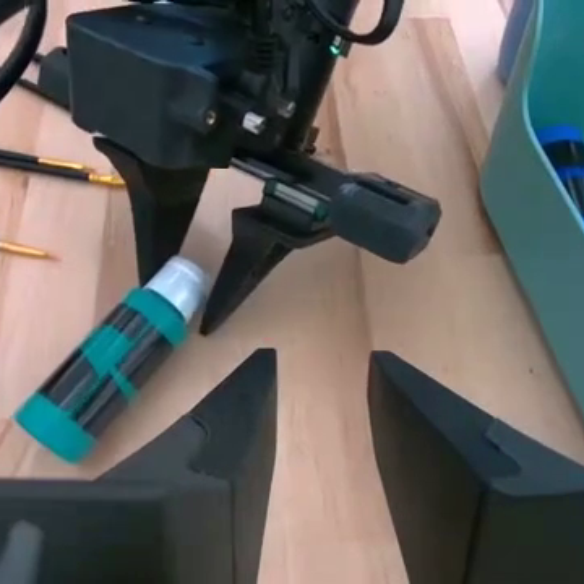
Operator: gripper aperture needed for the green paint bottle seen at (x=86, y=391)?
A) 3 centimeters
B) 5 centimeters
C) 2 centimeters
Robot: A
